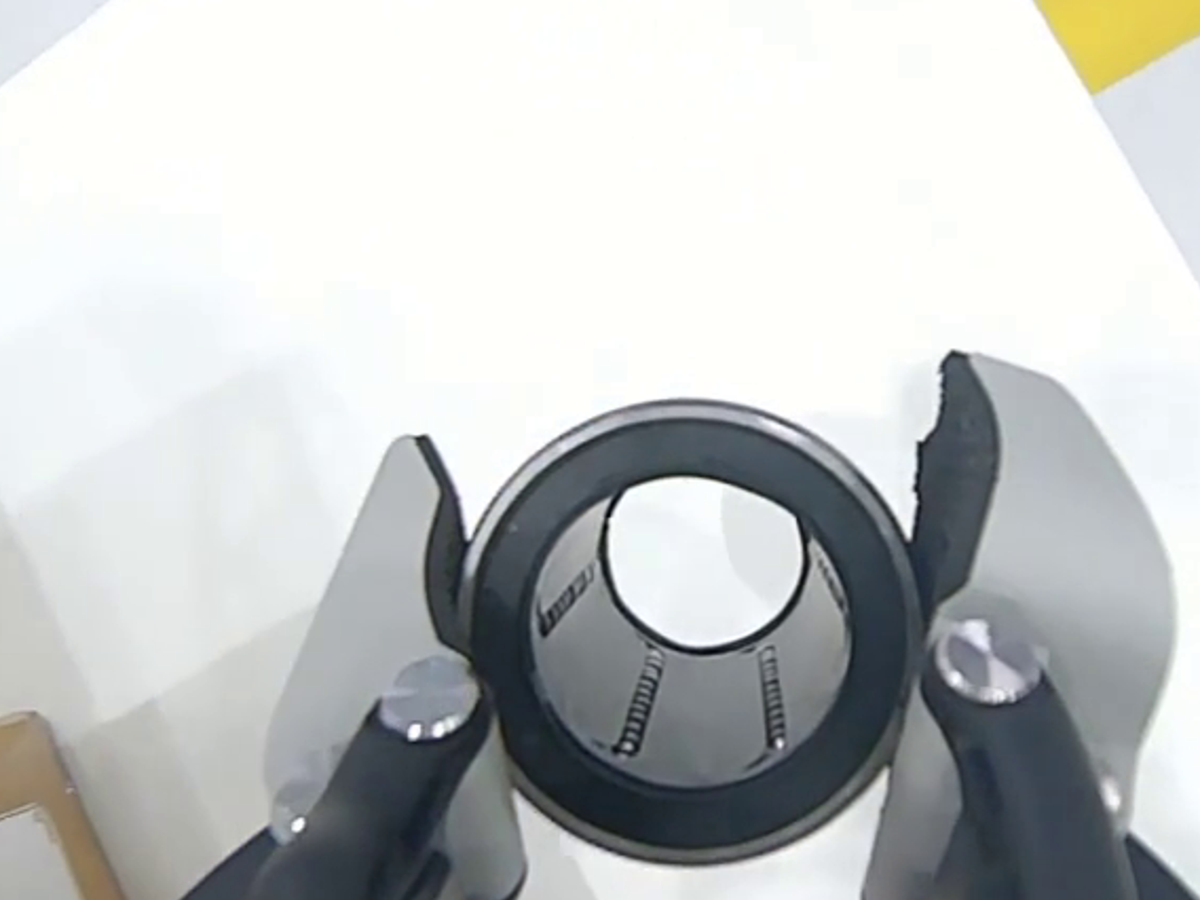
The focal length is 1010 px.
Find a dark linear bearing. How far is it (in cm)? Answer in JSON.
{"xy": [664, 751], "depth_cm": 11.3}
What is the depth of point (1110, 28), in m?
0.818
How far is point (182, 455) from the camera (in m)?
0.291
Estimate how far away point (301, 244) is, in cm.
28.1
